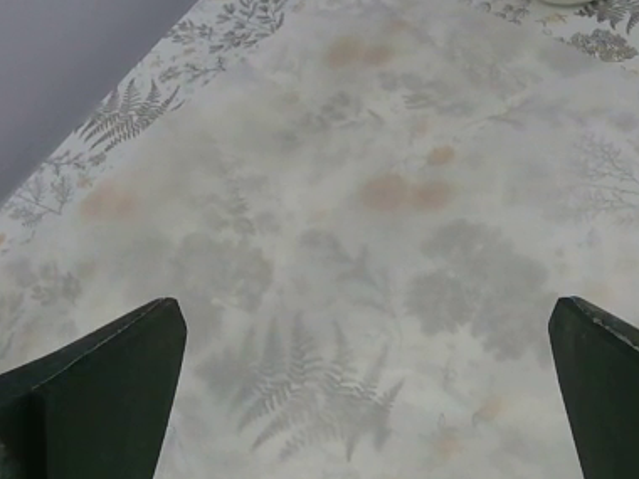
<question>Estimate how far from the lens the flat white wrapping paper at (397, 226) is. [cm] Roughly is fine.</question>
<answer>48</answer>
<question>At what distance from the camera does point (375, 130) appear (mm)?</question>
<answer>544</answer>
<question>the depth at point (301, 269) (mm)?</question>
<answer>494</answer>
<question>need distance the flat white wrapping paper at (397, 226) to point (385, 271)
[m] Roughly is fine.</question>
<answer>0.04</answer>
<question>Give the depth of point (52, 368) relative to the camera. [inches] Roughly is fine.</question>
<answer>4</answer>
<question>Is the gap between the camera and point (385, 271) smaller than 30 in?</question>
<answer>yep</answer>
